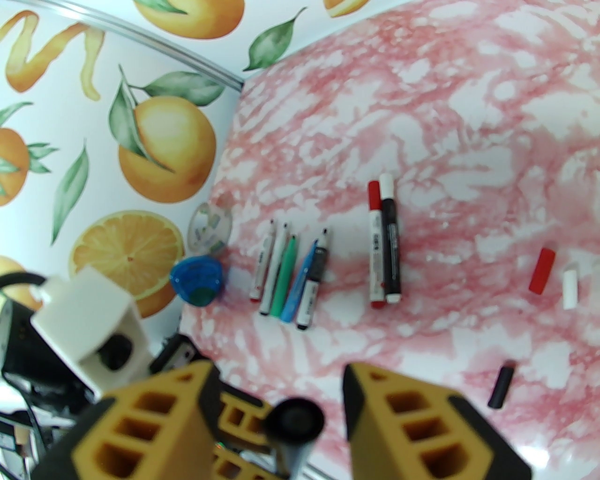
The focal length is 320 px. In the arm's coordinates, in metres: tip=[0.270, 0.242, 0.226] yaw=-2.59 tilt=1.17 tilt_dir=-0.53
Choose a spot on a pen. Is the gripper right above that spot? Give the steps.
Pen: pixel (317, 266)
Spot straight below the gripper: (470, 355)
Gap right in the image ~ -0.168 m
Gap up in the image ~ 0.135 m
Image right, in the arm's axes = (cos(yaw), sin(yaw)) = (cos(-2.59), sin(-2.59)) = (-0.852, -0.524)
Image up, in the arm's axes = (-sin(yaw), cos(yaw)) = (0.524, -0.852)
Move = gap right * image right + gap up * image up = -0.168 * (-0.852, -0.524) + 0.135 * (0.524, -0.852) = (0.214, -0.027) m
Goal = tip + move = (0.270, 0.242) + (0.214, -0.027) = (0.484, 0.215) m
Distance to move = sqrt(0.214**2 + (-0.027)**2) = 0.216 m
Lined up (within 0.02 m)? 0.216 >= 0.02, so no
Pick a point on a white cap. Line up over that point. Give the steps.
White cap: pixel (386, 180)
Spot straight below the gripper: (470, 355)
Gap right in the image ~ -0.054 m
Gap up in the image ~ 0.204 m
Image right, in the arm's axes = (cos(yaw), sin(yaw)) = (cos(-2.59), sin(-2.59)) = (-0.852, -0.524)
Image up, in the arm's axes = (-sin(yaw), cos(yaw)) = (0.524, -0.852)
Move = gap right * image right + gap up * image up = -0.054 * (-0.852, -0.524) + 0.204 * (0.524, -0.852) = (0.153, -0.146) m
Goal = tip + move = (0.270, 0.242) + (0.153, -0.146) = (0.423, 0.096) m
Distance to move = sqrt(0.153**2 + (-0.146)**2) = 0.211 m
Lined up before moving (within 0.02 m)? 0.211 >= 0.02, so no
